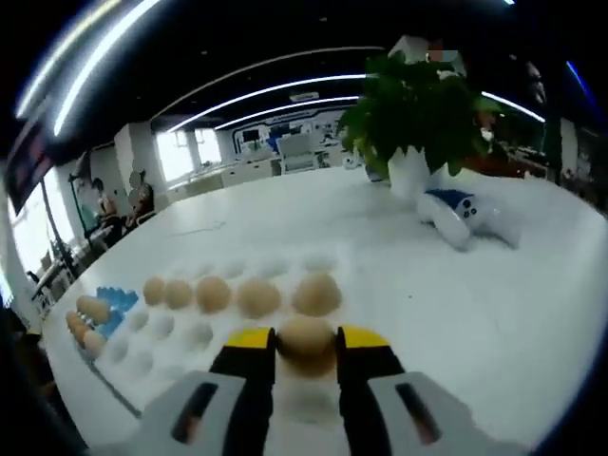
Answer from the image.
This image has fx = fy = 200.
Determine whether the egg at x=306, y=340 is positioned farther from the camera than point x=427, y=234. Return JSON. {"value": false}
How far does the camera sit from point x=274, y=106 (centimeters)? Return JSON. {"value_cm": 568.5}
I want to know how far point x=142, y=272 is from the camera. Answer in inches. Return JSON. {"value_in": 13.9}
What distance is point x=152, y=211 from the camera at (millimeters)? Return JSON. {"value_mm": 1873}
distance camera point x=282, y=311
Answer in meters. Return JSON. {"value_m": 0.159}
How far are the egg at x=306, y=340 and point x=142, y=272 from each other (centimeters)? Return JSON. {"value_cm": 47.2}
